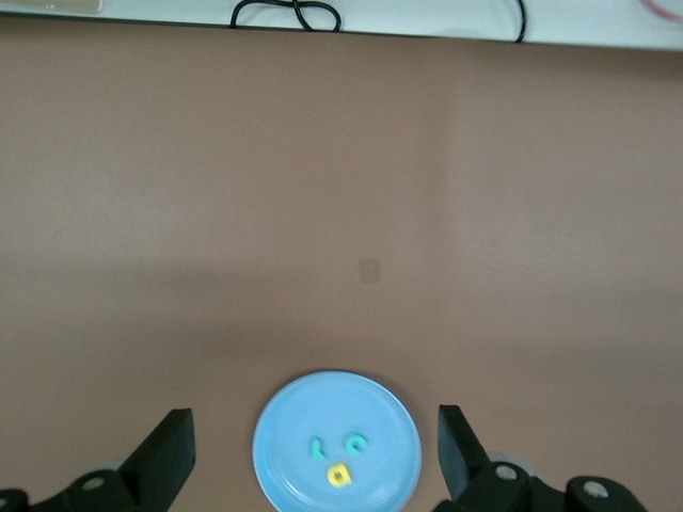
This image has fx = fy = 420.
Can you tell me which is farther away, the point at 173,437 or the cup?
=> Not in the image
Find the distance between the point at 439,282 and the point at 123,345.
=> 39.9 centimeters
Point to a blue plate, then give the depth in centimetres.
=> 283,442, 50.6 centimeters
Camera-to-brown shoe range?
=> Brown shoe not visible
